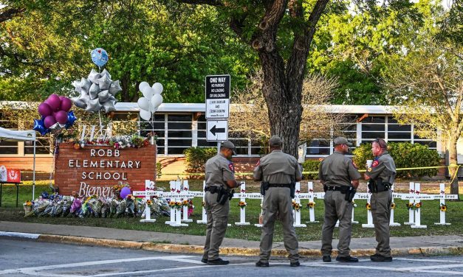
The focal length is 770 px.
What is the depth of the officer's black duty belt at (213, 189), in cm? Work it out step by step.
Edges: (204, 189), (220, 190)
Actual span ≈ 24.5 cm
Span in pixels = √((220 − 204)² + (190 − 189)²) = 16 px
Depth = focal length × actual span ÷ span in pixels = 770 × 24.5 ÷ 16 = 1179.1 cm
